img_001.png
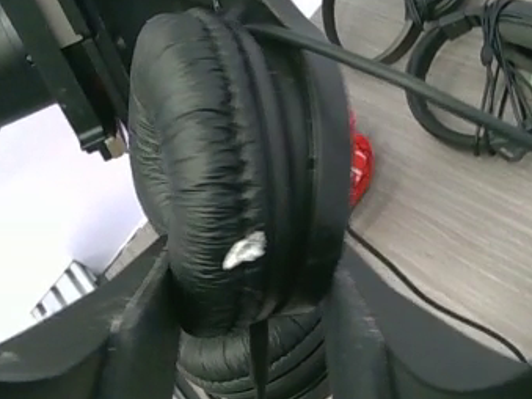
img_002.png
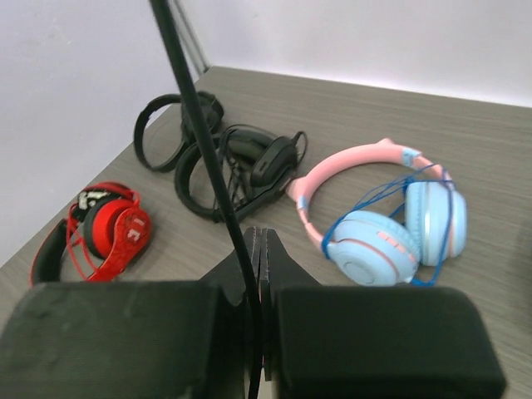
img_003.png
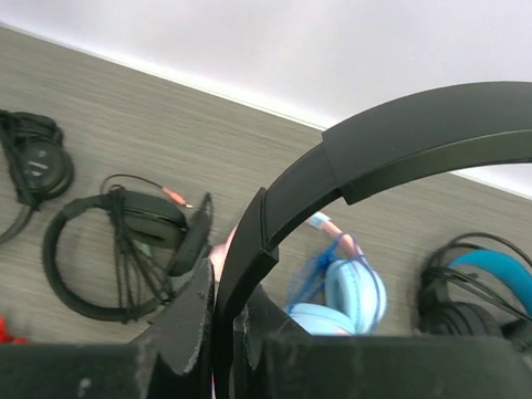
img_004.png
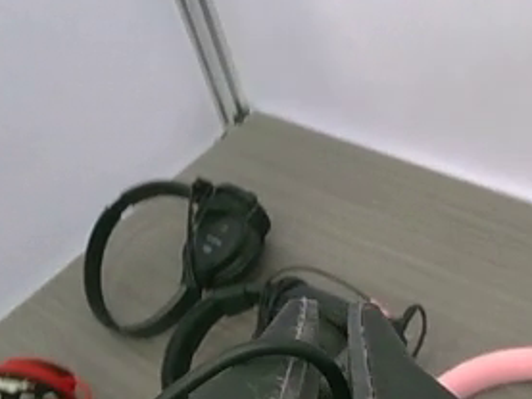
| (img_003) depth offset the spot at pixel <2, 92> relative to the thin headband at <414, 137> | 0.486 meters |
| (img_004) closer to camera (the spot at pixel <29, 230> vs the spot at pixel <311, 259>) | The spot at pixel <311, 259> |
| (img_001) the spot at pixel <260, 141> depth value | 0.114 meters |
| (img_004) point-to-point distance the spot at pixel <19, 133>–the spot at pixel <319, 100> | 0.313 meters |
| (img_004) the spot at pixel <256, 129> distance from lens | 0.892 meters |
